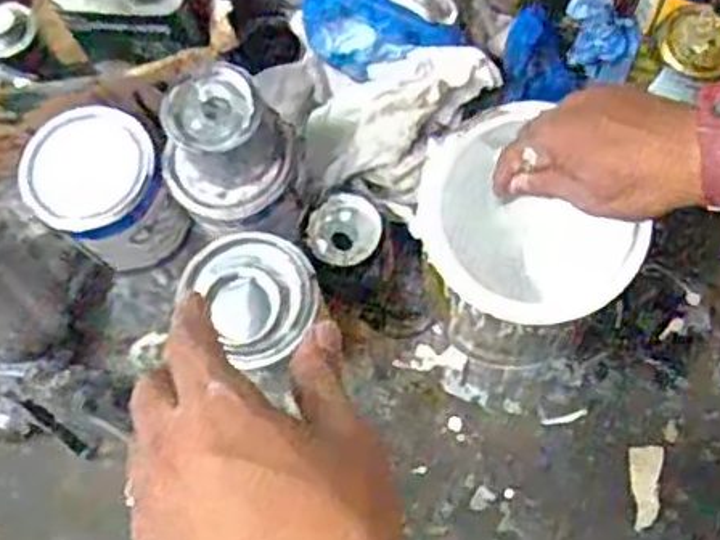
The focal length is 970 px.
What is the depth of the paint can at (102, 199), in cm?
83.6
